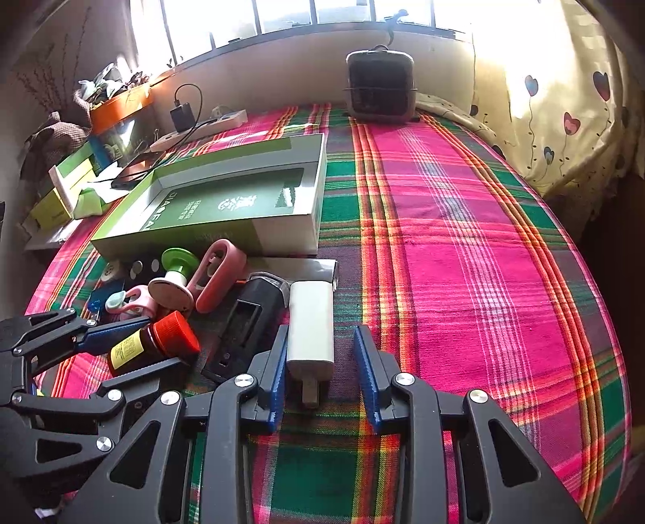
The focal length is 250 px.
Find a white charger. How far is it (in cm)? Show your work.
Pixel: (310, 339)
Edge pixels: (287, 344), (333, 344)
Span in pixels = 333 - 287 = 46 px
Actual span ≈ 1.9 cm
Depth = focal length * actual span / span in pixels = 250 * 1.9 / 46 = 10.3 cm
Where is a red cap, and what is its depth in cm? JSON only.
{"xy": [175, 337], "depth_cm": 11.4}
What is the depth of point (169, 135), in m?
0.47
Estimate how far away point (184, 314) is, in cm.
15.1
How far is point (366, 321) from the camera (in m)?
0.13
